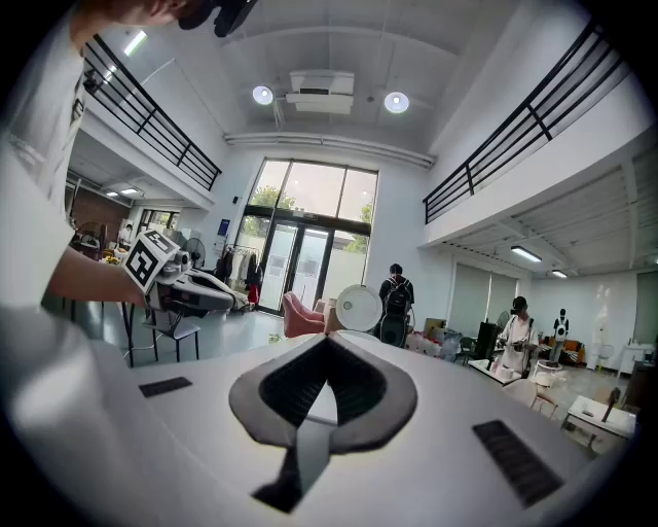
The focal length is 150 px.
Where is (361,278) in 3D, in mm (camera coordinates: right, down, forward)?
(767, 503, 3730)

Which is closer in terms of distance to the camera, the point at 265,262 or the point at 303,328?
the point at 303,328

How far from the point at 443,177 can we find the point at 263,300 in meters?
5.32

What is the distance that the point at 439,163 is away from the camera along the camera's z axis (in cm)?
311.4

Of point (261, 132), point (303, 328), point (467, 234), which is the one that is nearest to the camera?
point (303, 328)

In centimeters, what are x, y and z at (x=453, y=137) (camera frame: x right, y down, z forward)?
(274.2, -266.2, 236.8)

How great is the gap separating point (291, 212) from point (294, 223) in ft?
1.06

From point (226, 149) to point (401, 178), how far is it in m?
5.43

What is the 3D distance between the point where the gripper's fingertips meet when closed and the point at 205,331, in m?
2.94

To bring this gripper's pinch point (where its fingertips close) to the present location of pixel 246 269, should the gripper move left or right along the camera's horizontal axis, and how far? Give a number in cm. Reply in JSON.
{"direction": "left", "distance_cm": 185.0}

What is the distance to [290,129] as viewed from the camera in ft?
12.31

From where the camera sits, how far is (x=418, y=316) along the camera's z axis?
328.8 centimetres

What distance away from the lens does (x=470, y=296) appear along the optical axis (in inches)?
131.53

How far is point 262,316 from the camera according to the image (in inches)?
132.47

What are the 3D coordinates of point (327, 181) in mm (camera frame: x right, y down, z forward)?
(-69, -2157, 4162)

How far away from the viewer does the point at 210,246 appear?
3.62 meters

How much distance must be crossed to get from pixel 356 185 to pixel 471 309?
4728 millimetres

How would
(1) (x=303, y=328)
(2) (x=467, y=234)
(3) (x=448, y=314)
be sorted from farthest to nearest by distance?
(3) (x=448, y=314), (2) (x=467, y=234), (1) (x=303, y=328)

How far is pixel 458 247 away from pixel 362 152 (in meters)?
3.65

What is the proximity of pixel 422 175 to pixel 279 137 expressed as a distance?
4229 mm

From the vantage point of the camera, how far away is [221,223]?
3.71 metres

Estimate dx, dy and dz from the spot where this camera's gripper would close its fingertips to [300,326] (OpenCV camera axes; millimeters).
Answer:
(-395, 900, 1921)

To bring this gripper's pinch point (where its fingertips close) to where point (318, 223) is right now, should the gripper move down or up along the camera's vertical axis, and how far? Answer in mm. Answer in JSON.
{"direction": "up", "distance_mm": 920}

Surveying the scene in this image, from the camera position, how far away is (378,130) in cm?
366.9

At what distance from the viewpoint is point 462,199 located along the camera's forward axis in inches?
89.49

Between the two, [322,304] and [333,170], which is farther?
[333,170]

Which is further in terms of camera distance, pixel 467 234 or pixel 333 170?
pixel 333 170
